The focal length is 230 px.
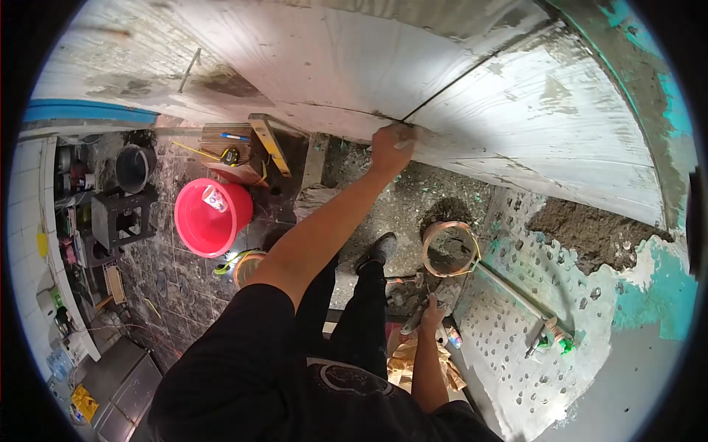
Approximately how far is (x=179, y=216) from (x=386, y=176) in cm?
100.0

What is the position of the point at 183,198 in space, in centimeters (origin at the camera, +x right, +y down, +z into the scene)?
(-81.9, -11.8, 85.0)

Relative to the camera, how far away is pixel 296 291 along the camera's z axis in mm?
284

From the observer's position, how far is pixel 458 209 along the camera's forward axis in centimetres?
116.8

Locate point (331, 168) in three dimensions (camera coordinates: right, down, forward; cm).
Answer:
(-11.5, -26.4, 106.6)

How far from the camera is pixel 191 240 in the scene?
33.98 inches

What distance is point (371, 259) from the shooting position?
3.563 feet

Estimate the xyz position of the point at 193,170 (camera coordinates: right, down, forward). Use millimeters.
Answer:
(-970, -318, 1081)

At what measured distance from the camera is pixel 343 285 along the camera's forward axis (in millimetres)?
1207

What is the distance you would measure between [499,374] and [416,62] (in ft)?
3.950

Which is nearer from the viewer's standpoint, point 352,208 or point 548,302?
point 352,208

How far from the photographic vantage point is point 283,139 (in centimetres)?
104.3

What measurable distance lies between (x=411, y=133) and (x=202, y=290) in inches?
61.89

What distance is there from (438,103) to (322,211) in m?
0.216

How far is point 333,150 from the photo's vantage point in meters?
1.028

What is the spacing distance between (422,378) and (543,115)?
55.3 cm

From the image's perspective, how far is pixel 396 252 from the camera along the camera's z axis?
46.33 inches

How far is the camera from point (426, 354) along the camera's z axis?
0.461 m

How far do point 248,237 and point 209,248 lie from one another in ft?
0.896
